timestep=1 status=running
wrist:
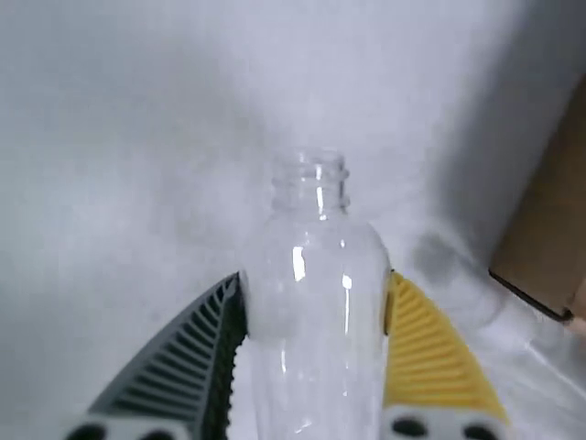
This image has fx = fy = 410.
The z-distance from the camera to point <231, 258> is 7.2 in.
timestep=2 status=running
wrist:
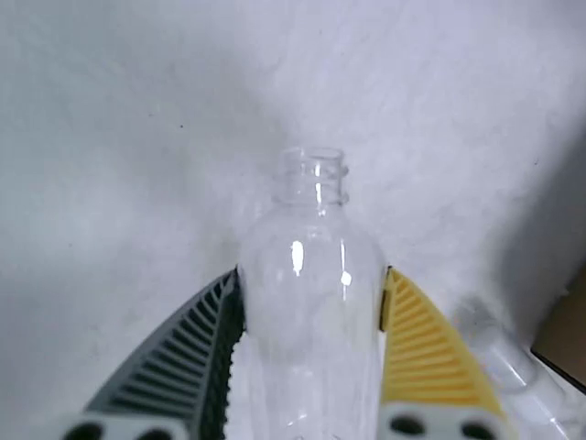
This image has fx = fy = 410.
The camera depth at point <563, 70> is 6.8 in.
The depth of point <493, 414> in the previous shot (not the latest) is 3.0 in.
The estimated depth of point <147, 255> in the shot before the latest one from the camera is 7.1 in.
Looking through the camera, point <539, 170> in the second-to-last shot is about 7.1 in away.
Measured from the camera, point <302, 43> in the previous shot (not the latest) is 6.7 in away.
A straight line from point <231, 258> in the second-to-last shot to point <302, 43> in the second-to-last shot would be 3.8 in long.
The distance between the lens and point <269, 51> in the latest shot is 6.6 in.
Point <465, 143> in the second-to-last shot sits 7.0 in from the camera.
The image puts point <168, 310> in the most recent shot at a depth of 6.9 in.
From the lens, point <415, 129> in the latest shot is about 6.8 in away.
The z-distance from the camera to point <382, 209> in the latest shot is 6.9 in.
